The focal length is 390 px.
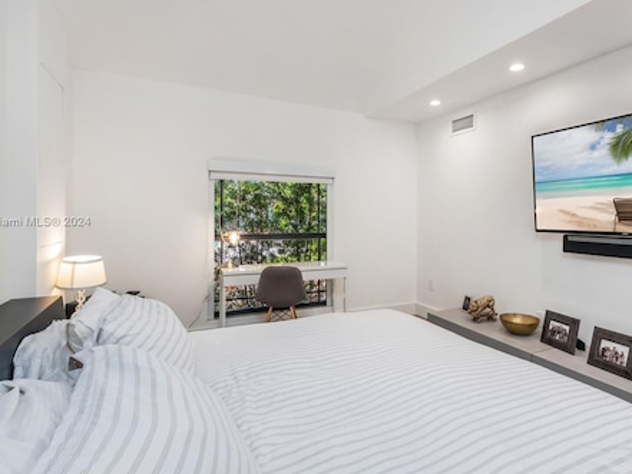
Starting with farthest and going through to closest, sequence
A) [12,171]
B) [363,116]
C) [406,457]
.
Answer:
[363,116] > [12,171] > [406,457]

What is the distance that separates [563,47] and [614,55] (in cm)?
39

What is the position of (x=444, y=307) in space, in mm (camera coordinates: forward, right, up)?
(4256, 1484, -794)

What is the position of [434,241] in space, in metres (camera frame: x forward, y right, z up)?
(4.39, 1.42, -0.05)

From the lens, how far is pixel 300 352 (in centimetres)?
180

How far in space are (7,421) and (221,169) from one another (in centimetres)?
315

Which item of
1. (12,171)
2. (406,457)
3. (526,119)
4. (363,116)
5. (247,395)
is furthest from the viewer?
(363,116)

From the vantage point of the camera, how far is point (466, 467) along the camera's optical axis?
96 cm

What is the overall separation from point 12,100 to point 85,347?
153cm

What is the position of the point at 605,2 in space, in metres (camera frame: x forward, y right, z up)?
(1.87, 1.58, 1.28)

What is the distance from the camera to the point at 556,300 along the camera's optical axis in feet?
9.52

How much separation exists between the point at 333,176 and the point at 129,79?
6.93ft

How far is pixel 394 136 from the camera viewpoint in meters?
4.61

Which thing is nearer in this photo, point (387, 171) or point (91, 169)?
point (91, 169)

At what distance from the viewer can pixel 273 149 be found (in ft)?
13.6

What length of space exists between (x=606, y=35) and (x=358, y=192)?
109 inches

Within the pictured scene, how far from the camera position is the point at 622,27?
2104 millimetres

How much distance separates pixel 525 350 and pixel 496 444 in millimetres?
1836

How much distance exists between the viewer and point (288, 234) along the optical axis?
14.6 ft

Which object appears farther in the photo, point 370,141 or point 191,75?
point 370,141

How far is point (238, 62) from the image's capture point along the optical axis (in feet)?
11.7

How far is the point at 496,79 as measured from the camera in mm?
3039
